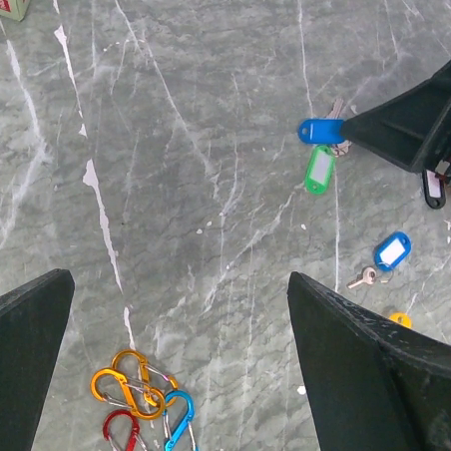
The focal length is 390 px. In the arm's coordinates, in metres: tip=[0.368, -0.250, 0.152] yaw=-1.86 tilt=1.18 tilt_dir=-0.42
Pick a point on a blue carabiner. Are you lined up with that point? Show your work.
Blue carabiner: at (172, 438)
Spot straight below the gripper: (138, 313)
Offset right in the picture ≈ 0.025 m
Offset up in the picture ≈ -0.082 m
Picture right, in the arm's axes = (cos(yaw), sin(yaw)) = (cos(-1.86), sin(-1.86)) = (-0.285, -0.958)
Picture up, in the arm's axes = (-sin(yaw), cos(yaw)) = (0.958, -0.285)
Move = offset right × picture right + offset up × picture up = 0.025 × (-0.285, -0.958) + (-0.082) × (0.958, -0.285) = (-0.086, -0.001) m
Goal = tip + move = (0.368, -0.250) + (-0.086, -0.001) = (0.282, -0.251) m
Length of the move = √((-0.086)² + (-0.001)²) = 0.086 m
Lined up (within 0.02 m)? 0.086 ≥ 0.02, so no
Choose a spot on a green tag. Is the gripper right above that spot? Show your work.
Green tag: at (320, 166)
Spot straight below the gripper: (138, 313)
Offset right in the picture ≈ 0.156 m
Offset up in the picture ≈ 0.134 m
Picture right, in the arm's axes = (cos(yaw), sin(yaw)) = (cos(-1.86), sin(-1.86)) = (-0.285, -0.958)
Picture up, in the arm's axes = (-sin(yaw), cos(yaw)) = (0.958, -0.285)
Move = offset right × picture right + offset up × picture up = 0.156 × (-0.285, -0.958) + 0.134 × (0.958, -0.285) = (0.084, -0.188) m
Goal = tip + move = (0.368, -0.250) + (0.084, -0.188) = (0.452, -0.438) m
Length of the move = √(0.084² + (-0.188)²) = 0.206 m
Lined up (within 0.02 m)? 0.206 ≥ 0.02, so no
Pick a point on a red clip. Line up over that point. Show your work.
Red clip: at (134, 436)
Spot straight below the gripper: (138, 313)
Offset right in the picture ≈ 0.001 m
Offset up in the picture ≈ -0.079 m
Picture right, in the arm's axes = (cos(yaw), sin(yaw)) = (cos(-1.86), sin(-1.86)) = (-0.285, -0.958)
Picture up, in the arm's axes = (-sin(yaw), cos(yaw)) = (0.958, -0.285)
Move = offset right × picture right + offset up × picture up = 0.001 × (-0.285, -0.958) + (-0.079) × (0.958, -0.285) = (-0.076, 0.022) m
Goal = tip + move = (0.368, -0.250) + (-0.076, 0.022) = (0.292, -0.228) m
Length of the move = √((-0.076)² + 0.022²) = 0.079 m
Lined up to begin with (within 0.02 m)? 0.079 ≥ 0.02, so no
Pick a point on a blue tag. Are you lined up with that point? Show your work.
Blue tag: at (316, 131)
Spot straight below the gripper: (138, 313)
Offset right in the picture ≈ 0.149 m
Offset up in the picture ≈ 0.164 m
Picture right, in the arm's axes = (cos(yaw), sin(yaw)) = (cos(-1.86), sin(-1.86)) = (-0.285, -0.958)
Picture up, in the arm's axes = (-sin(yaw), cos(yaw)) = (0.958, -0.285)
Move = offset right × picture right + offset up × picture up = 0.149 × (-0.285, -0.958) + 0.164 × (0.958, -0.285) = (0.115, -0.189) m
Goal = tip + move = (0.368, -0.250) + (0.115, -0.189) = (0.483, -0.439) m
Length of the move = √(0.115² + (-0.189)²) = 0.221 m
Lined up (within 0.02 m)? 0.221 ≥ 0.02, so no
